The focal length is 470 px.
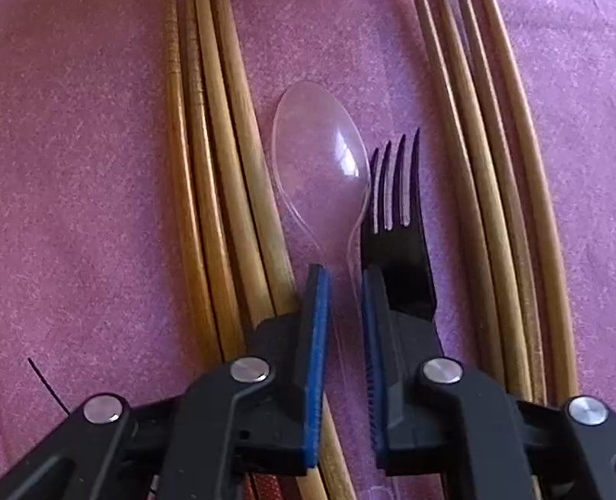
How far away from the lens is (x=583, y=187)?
0.139 meters

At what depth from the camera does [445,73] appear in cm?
13.6

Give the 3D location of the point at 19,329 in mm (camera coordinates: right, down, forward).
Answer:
(-96, 30, 134)

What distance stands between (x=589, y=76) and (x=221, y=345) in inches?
6.18

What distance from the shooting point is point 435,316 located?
0.136m

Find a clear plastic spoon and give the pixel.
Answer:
(322, 154)

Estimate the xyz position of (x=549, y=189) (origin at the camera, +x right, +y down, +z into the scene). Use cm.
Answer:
(7.9, -1.8, 13.8)

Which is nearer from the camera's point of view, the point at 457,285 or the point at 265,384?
the point at 265,384

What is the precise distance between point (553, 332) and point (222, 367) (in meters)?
0.105

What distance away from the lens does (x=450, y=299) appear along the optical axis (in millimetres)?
137

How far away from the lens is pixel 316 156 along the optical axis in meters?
0.139

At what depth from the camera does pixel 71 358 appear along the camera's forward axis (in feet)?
0.442

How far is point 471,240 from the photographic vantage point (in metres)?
0.136

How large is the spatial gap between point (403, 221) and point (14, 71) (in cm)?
14.8

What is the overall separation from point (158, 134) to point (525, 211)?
11.9 centimetres

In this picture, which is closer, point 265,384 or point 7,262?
point 265,384

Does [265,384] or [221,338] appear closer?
[265,384]

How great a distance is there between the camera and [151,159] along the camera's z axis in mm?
138

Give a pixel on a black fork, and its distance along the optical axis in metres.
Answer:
[398, 223], 0.135 metres
